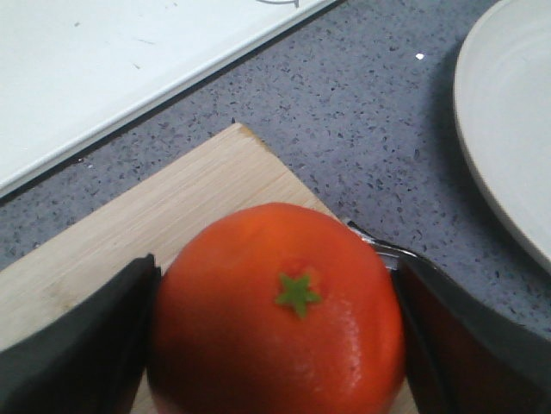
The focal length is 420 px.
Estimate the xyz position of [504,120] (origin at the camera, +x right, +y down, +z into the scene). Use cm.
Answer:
(11.1, -3.3, 20.7)

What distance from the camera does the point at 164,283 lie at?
0.105 m

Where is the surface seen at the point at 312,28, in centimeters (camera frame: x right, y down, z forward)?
(2.1, -9.1, 24.1)

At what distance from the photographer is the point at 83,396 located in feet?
0.244

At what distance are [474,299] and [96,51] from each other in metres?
0.214

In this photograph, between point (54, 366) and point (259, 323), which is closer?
point (54, 366)

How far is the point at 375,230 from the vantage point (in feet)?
0.594

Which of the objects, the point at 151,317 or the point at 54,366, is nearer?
the point at 54,366

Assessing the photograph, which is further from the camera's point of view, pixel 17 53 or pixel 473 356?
pixel 17 53

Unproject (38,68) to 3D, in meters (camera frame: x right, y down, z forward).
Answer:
(-0.122, -0.061, 0.218)

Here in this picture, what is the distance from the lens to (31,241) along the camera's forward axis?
175 mm

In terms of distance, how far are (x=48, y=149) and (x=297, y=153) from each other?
0.363 feet

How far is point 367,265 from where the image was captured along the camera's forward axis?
10.4cm

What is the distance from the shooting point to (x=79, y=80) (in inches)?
8.44

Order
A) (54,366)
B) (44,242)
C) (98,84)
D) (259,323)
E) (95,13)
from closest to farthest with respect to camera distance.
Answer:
(54,366)
(259,323)
(44,242)
(98,84)
(95,13)

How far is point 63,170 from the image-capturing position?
0.627 feet

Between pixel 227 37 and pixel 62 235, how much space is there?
133 mm

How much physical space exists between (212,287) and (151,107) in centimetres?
13.0

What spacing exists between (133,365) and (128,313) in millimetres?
13

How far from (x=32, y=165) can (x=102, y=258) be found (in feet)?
0.176

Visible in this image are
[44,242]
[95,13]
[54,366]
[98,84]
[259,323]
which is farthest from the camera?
[95,13]

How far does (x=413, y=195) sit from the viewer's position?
190 millimetres

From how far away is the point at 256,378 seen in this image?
8.5cm
